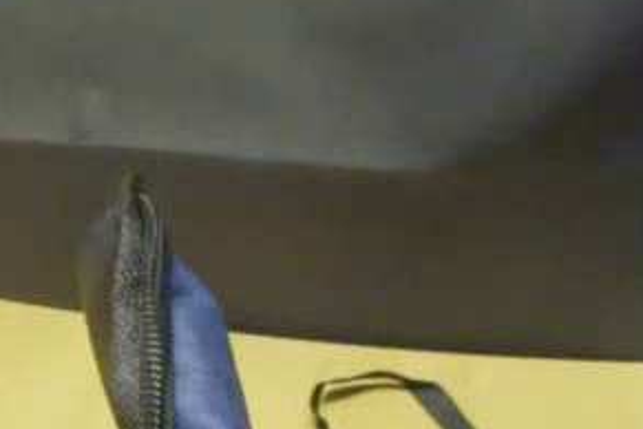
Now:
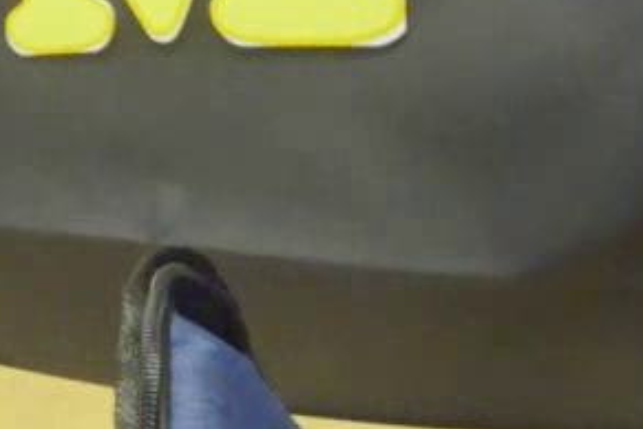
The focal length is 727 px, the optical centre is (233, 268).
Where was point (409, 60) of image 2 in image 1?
out of view
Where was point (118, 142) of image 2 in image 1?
[43, 51]
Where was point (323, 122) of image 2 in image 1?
[239, 25]
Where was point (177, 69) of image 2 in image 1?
out of view
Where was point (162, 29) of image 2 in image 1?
out of view
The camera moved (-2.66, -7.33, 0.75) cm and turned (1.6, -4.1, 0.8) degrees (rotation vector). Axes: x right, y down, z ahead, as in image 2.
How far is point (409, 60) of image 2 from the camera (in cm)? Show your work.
Same point in image 1: out of view, so can't triangulate
Depth ≈ 48.1 cm
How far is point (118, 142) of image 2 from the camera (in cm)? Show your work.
Same point in image 1: (43, 51)
Lens distortion: too large to triangulate
Depth ≈ 59.5 cm
